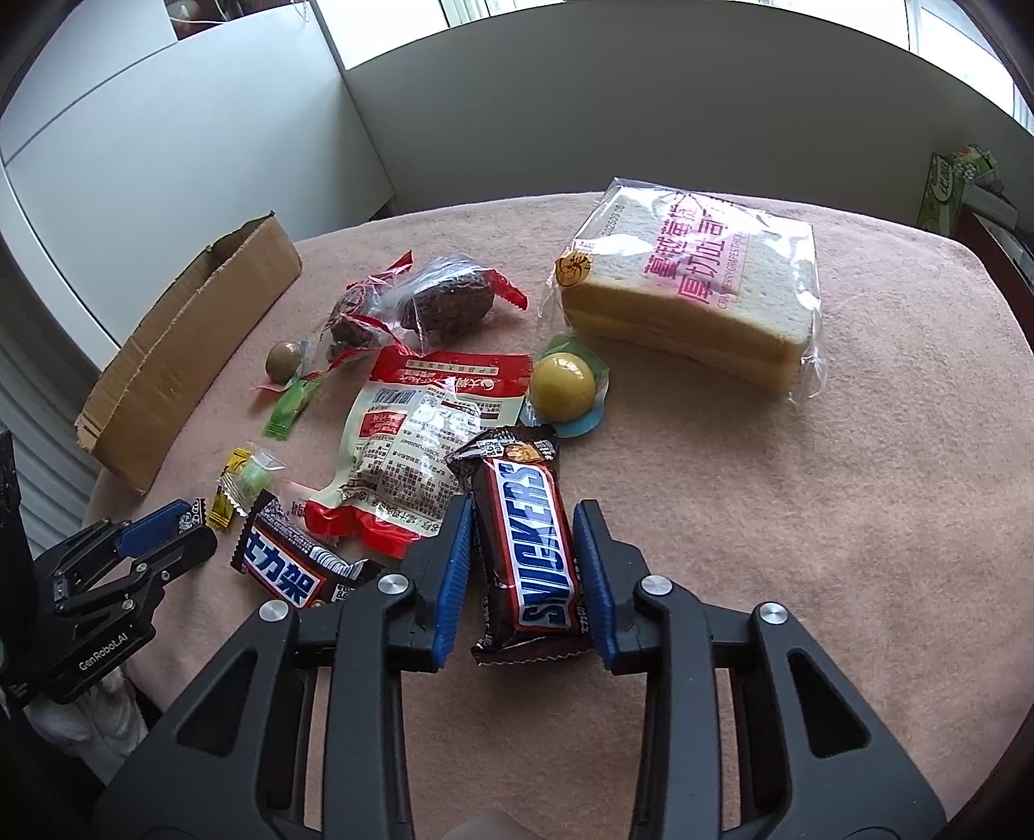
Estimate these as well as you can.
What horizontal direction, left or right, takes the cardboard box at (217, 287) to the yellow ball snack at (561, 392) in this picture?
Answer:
right
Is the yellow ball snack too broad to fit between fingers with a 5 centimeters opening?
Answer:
no
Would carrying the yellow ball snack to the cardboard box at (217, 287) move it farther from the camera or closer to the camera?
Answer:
farther
